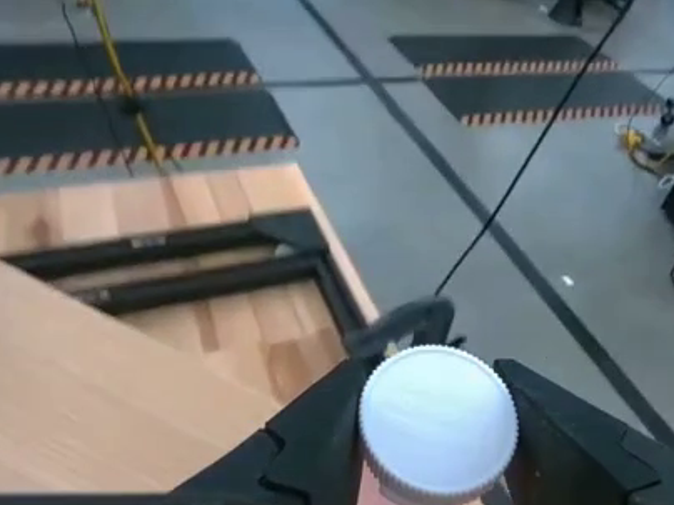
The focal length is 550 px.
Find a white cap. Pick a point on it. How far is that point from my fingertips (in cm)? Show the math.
Where the fingertips would meet: pixel (435, 377), depth ~ 10.9 cm
White cap: pixel (437, 414), depth ~ 8.9 cm
Ahead = object depth - fingertip depth = 8.9 - 10.9 = -2.0 cm
Right of the fingertips ~ -0.1 cm
Down from the fingertips ~ 0.3 cm
Total distance = sqrt(ahead**2 + right**2 + down**2) = sqrt((-2.0)**2 + (-0.1)**2 + 0.3**2) = 2.0 cm
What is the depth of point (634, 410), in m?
1.481
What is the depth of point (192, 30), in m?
2.708
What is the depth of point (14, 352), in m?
0.230
